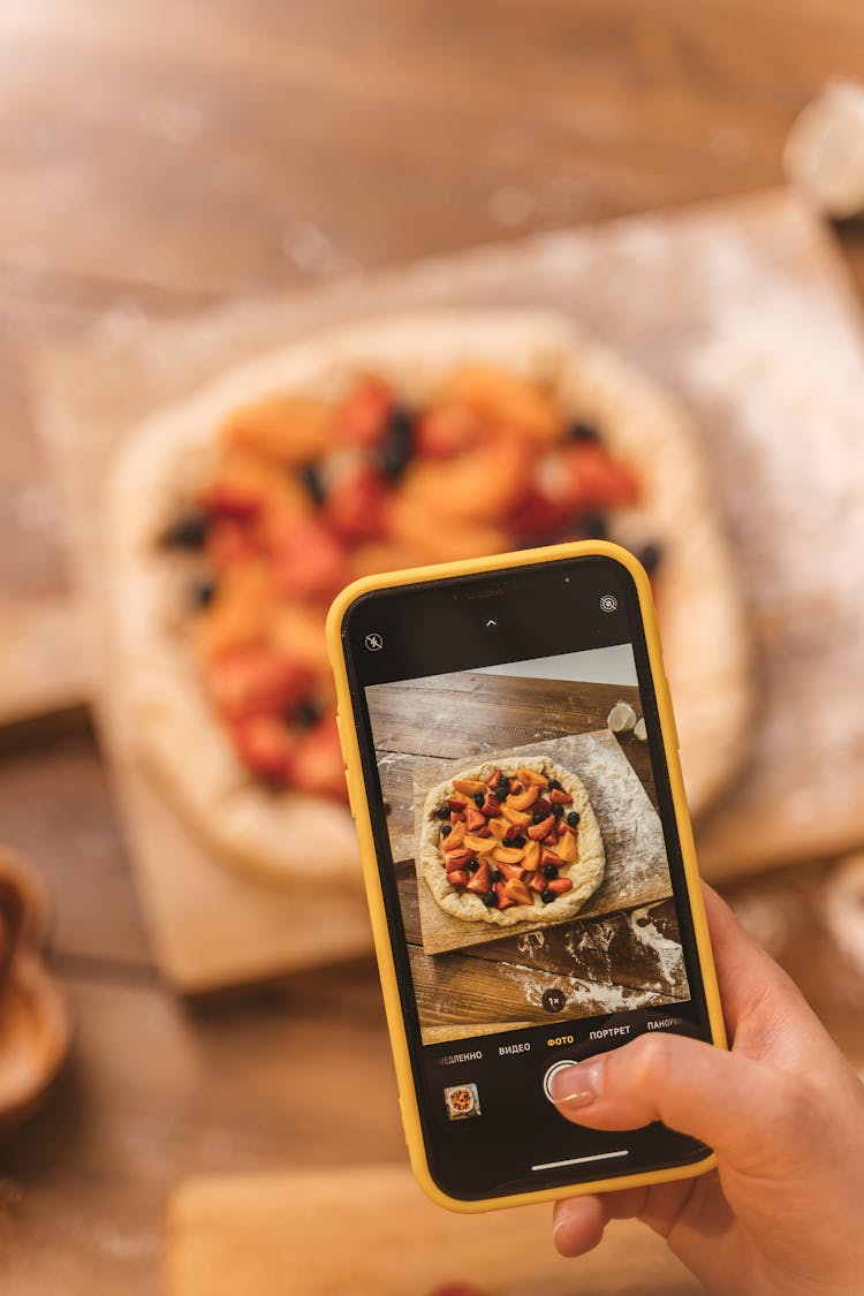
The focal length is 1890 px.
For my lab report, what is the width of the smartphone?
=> Around 8.5 centimetres across.
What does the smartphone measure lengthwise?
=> Looks like 16.7 centimetres.
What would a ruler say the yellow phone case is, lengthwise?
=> I'd guess 16.7 centimetres.
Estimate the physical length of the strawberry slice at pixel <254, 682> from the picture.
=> It's about 3.8 centimetres long.
